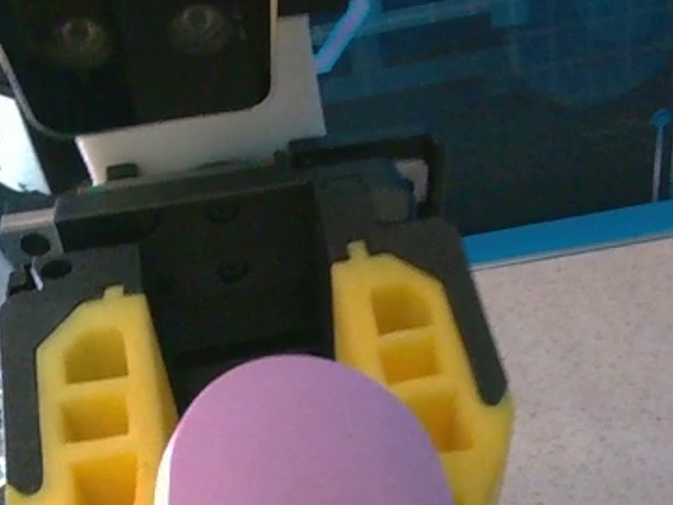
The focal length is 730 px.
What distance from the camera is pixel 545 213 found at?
819 millimetres

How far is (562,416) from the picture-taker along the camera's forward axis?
0.552 metres

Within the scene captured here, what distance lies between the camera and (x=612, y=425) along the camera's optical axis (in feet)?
1.756

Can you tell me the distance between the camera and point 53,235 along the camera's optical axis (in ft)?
0.483

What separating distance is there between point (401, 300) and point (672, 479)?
43.5 cm

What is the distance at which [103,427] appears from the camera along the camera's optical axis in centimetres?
12.0

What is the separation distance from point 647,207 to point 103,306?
795mm

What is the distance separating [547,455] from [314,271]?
0.421 metres

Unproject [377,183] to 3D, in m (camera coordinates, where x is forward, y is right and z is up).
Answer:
(0.155, 0.009, 0.014)

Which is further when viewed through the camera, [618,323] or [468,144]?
[468,144]

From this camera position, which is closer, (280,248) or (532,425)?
(280,248)

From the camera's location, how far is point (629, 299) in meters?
0.661

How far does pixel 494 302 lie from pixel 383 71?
0.250 m

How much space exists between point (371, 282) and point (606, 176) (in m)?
0.730

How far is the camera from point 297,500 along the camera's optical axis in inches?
3.49

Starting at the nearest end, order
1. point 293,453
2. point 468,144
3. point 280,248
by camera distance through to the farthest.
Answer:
point 293,453 → point 280,248 → point 468,144

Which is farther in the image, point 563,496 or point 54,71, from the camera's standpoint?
point 563,496

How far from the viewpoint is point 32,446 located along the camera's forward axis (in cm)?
11.3

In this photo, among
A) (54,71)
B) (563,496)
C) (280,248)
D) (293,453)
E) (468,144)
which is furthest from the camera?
(468,144)

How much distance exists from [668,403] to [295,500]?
1.742 ft

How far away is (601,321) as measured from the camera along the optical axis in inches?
25.27

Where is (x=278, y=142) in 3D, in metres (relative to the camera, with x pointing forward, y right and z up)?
(0.171, -0.013, 0.025)

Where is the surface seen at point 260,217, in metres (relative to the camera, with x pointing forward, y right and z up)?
(0.154, -0.016, 0.007)
